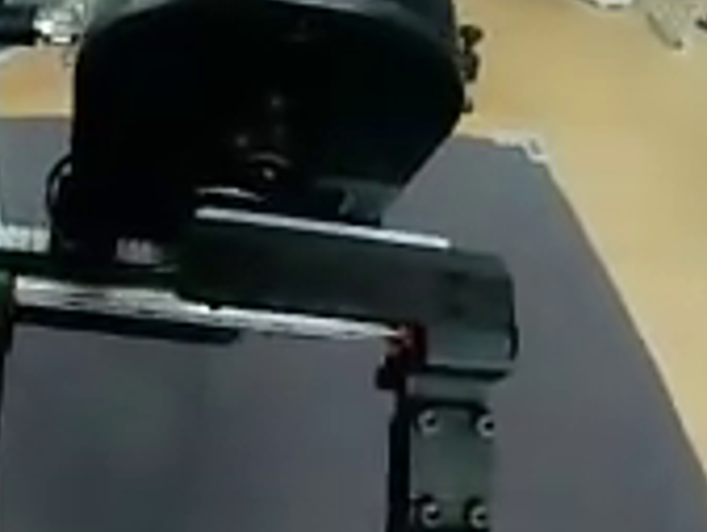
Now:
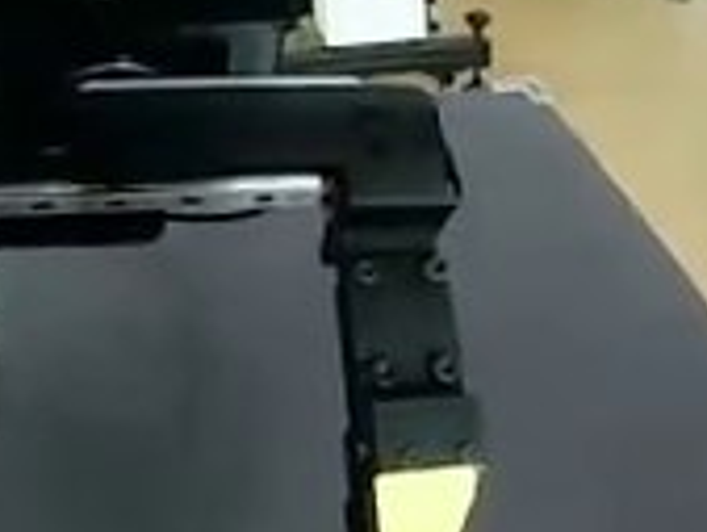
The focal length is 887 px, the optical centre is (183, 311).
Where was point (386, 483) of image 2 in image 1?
out of view
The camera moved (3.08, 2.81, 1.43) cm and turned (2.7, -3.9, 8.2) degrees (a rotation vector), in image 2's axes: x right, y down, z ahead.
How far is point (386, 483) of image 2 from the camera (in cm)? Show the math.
In image 1: out of view, so can't triangulate
Depth: about 15.0 cm
